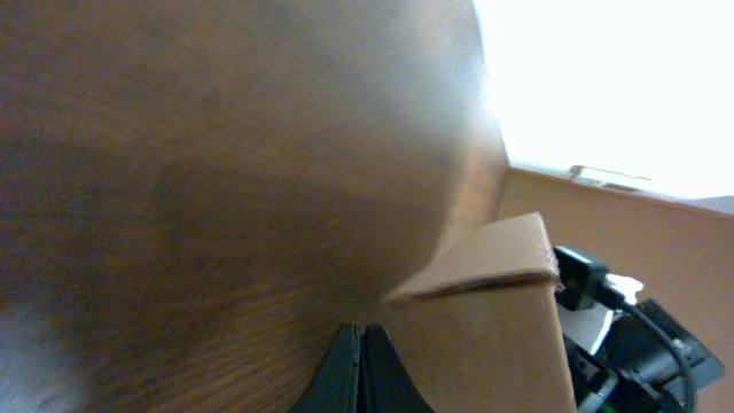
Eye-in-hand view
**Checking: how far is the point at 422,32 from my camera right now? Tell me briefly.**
Relative to the camera, the point at 422,32 sits at a depth of 18.9 centimetres.

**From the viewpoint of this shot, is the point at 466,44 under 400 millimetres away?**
Yes.

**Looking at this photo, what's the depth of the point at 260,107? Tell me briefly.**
In this image, the depth of the point at 260,107 is roughly 9.9 centimetres.

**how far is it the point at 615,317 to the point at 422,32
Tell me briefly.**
Going straight from the point at 615,317 to the point at 422,32 covers 30.6 centimetres.

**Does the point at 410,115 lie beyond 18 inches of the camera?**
No.

